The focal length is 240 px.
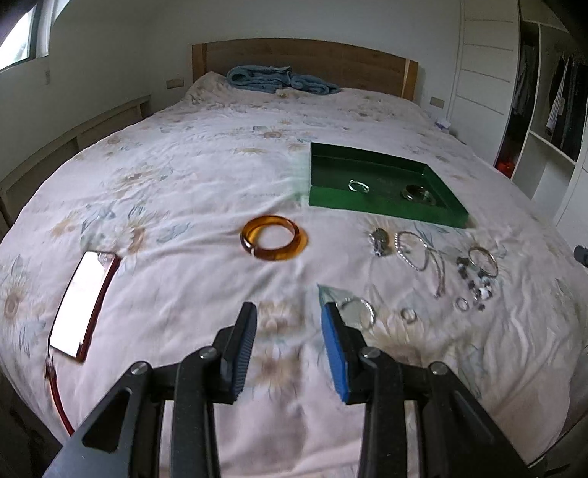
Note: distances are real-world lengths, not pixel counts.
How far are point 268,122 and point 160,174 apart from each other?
492 millimetres

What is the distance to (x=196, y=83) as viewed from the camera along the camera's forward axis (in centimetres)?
123.9

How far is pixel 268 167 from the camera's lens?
0.454 metres

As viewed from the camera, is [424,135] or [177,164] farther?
[424,135]

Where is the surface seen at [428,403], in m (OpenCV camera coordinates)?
(0.044, 0.053, 0.053)

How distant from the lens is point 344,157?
20.35 inches

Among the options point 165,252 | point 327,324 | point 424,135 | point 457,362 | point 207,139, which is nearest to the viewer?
point 327,324

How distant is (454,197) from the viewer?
390mm

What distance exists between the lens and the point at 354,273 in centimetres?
26.5

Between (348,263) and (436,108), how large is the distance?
2340mm

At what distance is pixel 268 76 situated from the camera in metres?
1.269

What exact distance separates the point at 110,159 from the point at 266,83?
116.8 centimetres

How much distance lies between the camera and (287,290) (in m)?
0.243

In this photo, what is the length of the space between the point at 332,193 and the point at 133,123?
6.363 ft

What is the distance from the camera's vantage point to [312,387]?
17.0 centimetres

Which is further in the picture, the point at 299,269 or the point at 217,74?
the point at 217,74

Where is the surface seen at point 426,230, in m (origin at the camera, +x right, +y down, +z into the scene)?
(0.217, -0.016, 0.340)

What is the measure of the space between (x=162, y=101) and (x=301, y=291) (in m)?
2.218

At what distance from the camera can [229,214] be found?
332 mm

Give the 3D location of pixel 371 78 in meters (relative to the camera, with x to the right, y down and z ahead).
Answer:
(0.634, -1.316, 1.517)

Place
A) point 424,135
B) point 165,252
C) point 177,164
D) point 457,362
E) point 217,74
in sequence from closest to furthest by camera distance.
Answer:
1. point 457,362
2. point 165,252
3. point 177,164
4. point 424,135
5. point 217,74

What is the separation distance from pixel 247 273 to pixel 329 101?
4.501 ft

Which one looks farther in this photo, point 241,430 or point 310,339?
point 310,339
